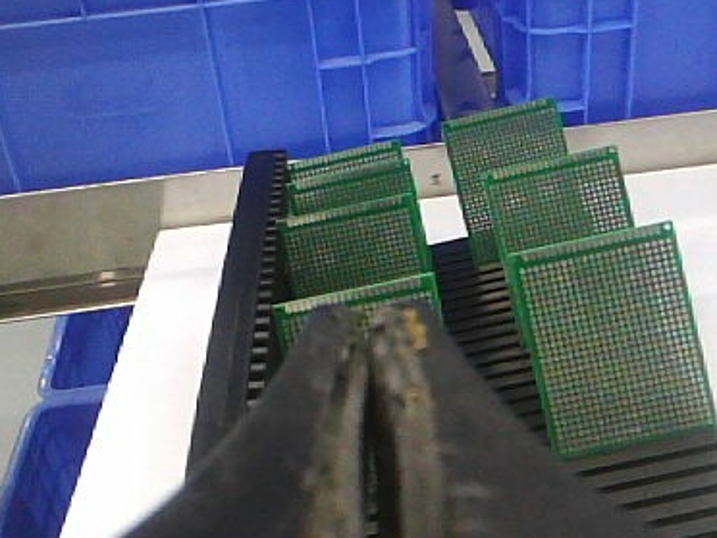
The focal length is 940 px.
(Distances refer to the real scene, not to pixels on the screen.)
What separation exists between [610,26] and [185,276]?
12.05 inches

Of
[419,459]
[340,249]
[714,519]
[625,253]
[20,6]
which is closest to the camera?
[419,459]

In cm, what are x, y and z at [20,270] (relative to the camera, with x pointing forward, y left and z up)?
(65.5, 23.1, -0.1)

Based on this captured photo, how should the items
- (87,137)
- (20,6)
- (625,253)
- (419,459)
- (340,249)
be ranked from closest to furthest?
1. (419,459)
2. (625,253)
3. (340,249)
4. (20,6)
5. (87,137)

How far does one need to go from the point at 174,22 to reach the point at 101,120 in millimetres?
85

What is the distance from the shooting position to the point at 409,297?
347 mm

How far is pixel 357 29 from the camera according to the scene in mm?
576

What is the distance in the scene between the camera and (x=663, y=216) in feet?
1.828

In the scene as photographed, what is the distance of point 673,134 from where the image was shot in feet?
2.034

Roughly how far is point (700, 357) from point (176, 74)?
0.370 metres

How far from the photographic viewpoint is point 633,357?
350 mm

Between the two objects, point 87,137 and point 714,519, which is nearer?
point 714,519

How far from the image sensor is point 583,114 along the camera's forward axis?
2.044 feet

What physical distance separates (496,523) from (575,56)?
56.5cm

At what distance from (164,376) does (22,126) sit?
222 millimetres

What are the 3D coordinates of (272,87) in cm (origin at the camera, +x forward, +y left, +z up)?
(59.7, 5.5, 11.6)

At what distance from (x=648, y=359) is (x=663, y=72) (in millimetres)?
318

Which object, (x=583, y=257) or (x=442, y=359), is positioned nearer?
(x=442, y=359)

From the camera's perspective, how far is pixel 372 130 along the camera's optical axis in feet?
2.042

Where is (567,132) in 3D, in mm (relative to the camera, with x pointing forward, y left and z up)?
(620, -139, 90)

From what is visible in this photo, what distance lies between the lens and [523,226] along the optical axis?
41.5 cm

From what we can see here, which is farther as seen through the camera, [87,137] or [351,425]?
[87,137]

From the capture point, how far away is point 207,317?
52.6 cm
